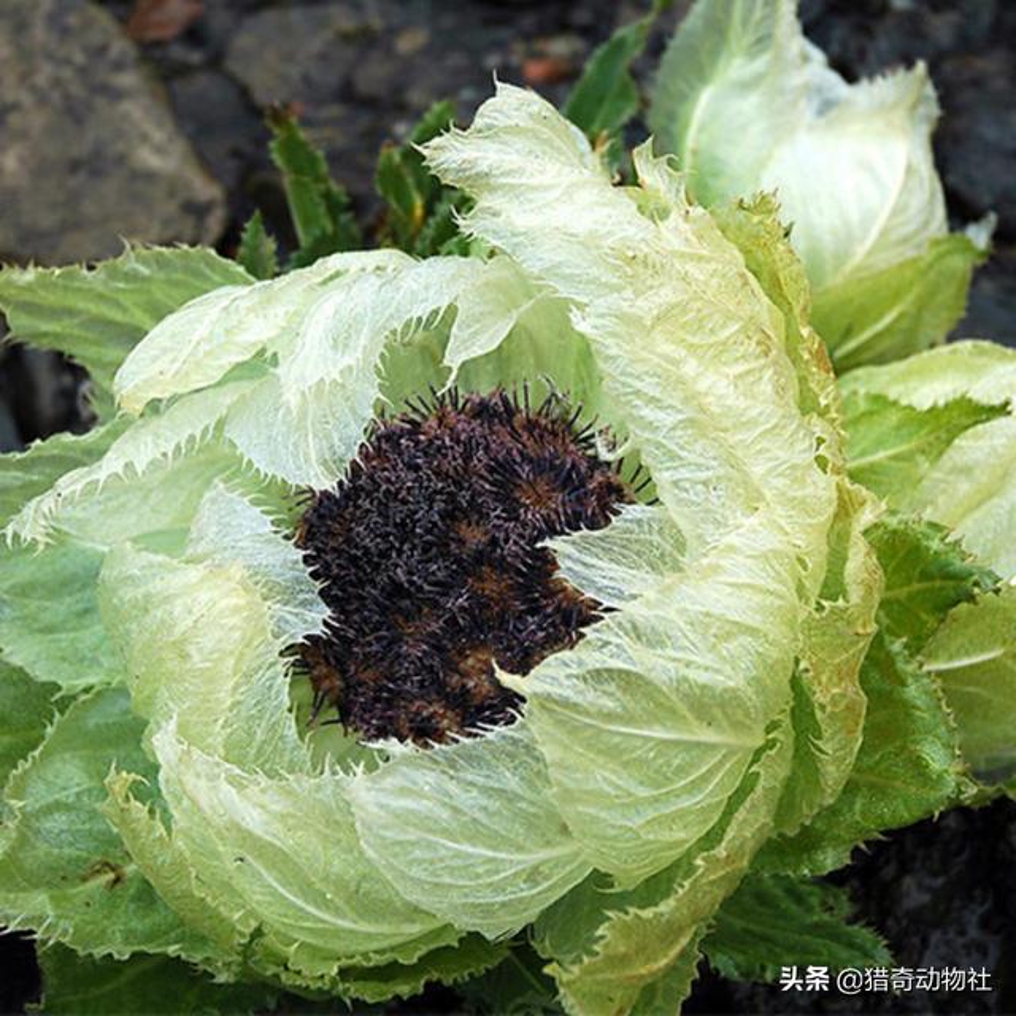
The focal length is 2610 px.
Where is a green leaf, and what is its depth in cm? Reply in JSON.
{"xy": [885, 767], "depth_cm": 38.3}
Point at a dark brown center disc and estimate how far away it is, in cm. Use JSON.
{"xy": [451, 562], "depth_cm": 39.6}
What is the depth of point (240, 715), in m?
0.386
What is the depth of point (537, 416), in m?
0.416
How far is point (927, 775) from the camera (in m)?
0.379
